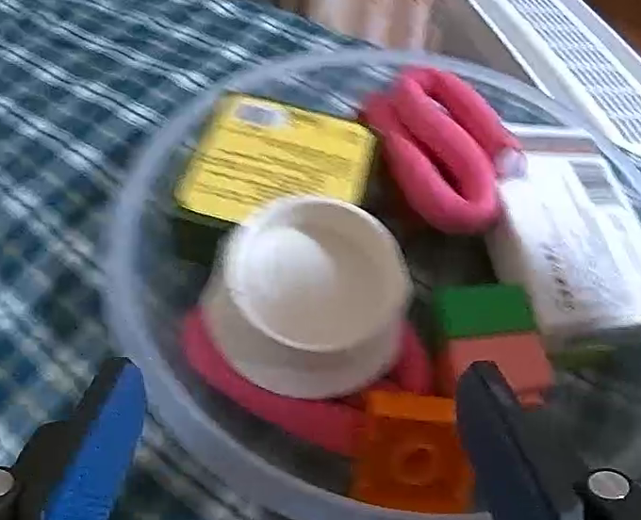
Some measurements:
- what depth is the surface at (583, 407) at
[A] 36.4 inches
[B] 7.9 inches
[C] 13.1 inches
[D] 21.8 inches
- B
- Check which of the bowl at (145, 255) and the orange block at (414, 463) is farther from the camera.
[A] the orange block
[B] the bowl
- B
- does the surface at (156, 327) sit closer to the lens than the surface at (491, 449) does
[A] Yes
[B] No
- B
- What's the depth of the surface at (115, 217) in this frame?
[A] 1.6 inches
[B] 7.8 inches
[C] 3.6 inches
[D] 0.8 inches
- B
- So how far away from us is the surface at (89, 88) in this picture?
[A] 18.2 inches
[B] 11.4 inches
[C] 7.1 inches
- B
